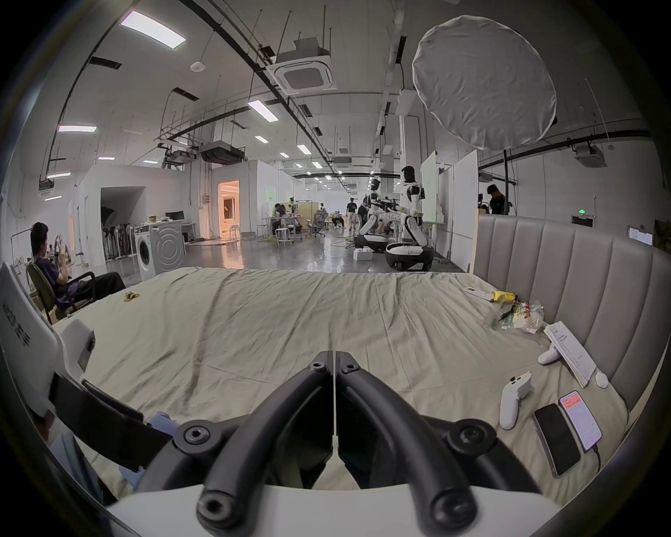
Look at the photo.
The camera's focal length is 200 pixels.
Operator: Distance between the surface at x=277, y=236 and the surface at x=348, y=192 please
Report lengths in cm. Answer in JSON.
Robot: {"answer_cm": 301}
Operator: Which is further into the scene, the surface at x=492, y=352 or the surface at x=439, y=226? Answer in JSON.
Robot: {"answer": "surface at x=439, y=226"}
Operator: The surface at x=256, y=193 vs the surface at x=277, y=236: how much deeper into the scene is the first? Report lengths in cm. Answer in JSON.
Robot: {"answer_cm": 83}
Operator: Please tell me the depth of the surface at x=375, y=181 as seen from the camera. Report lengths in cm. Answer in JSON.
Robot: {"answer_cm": 384}
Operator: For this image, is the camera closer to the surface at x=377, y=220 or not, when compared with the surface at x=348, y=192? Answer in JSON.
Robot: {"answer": true}
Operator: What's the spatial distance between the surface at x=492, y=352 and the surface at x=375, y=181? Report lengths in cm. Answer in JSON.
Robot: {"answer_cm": 405}
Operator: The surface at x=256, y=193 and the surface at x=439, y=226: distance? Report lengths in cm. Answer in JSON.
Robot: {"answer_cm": 593}
